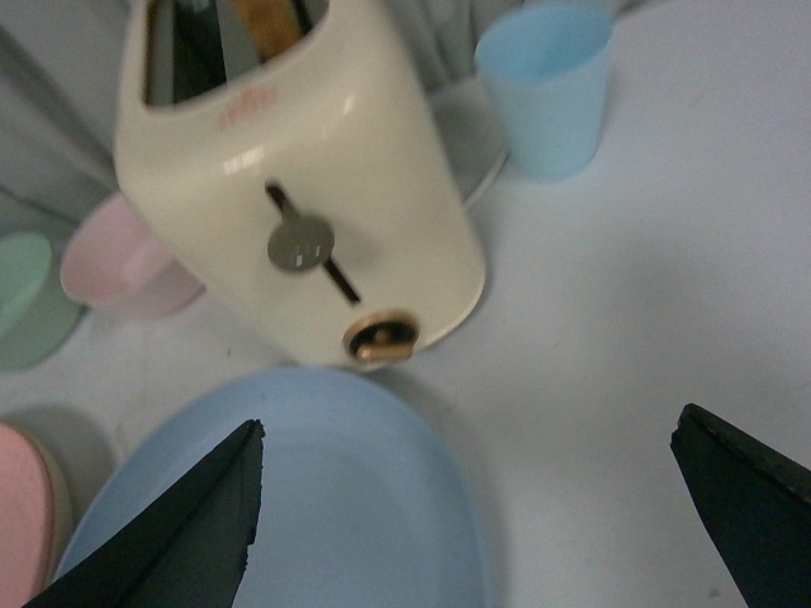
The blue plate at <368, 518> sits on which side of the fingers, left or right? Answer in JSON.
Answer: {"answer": "left"}
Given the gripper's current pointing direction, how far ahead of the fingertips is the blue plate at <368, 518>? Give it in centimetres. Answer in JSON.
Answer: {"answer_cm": 9.3}
